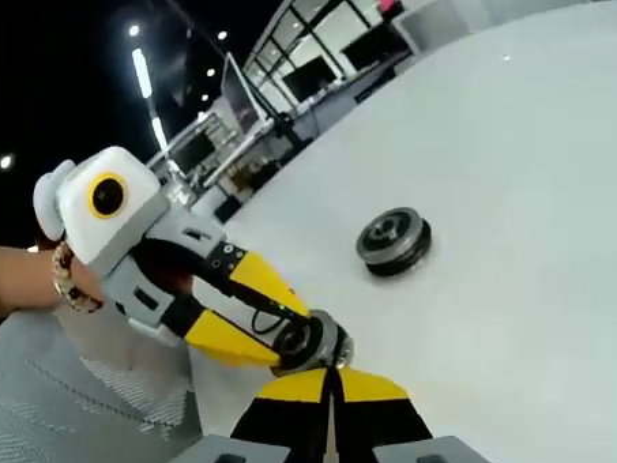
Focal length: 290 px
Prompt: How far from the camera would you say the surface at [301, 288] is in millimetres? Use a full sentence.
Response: Along the camera's viewing axis, the surface at [301, 288] is 210 millimeters out.

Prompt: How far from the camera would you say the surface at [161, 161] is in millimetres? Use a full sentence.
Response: Along the camera's viewing axis, the surface at [161, 161] is 5220 millimeters out.

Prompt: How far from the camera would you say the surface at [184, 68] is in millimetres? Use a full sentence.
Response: Along the camera's viewing axis, the surface at [184, 68] is 683 millimeters out.

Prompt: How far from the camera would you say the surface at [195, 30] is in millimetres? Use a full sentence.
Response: Along the camera's viewing axis, the surface at [195, 30] is 522 millimeters out.

